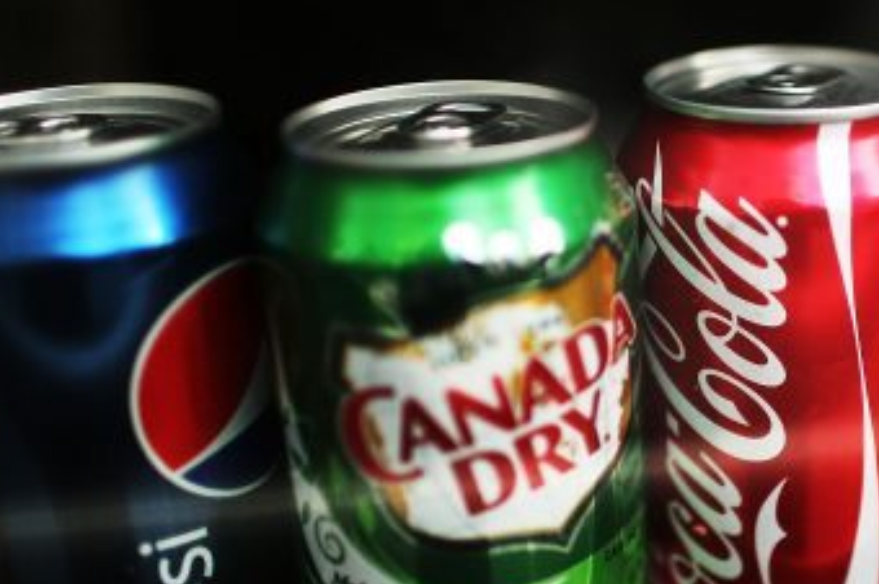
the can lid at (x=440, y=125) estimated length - 5.6 centimeters
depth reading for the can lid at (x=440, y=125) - 39.2 centimeters
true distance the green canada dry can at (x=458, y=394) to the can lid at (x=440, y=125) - 5.5 centimeters
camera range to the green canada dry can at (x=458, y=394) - 36.6 centimeters
